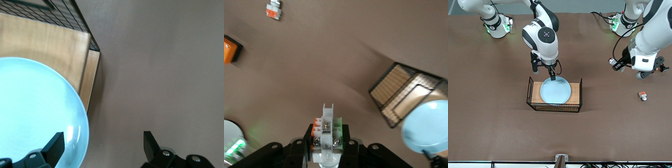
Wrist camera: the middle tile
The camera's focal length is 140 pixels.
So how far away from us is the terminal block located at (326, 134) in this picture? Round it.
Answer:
5 in
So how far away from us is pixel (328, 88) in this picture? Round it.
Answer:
22 in
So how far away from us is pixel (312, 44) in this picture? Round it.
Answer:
20 in
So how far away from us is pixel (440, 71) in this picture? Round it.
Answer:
21 in
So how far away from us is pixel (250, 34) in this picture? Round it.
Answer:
19 in
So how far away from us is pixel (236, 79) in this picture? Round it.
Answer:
21 in
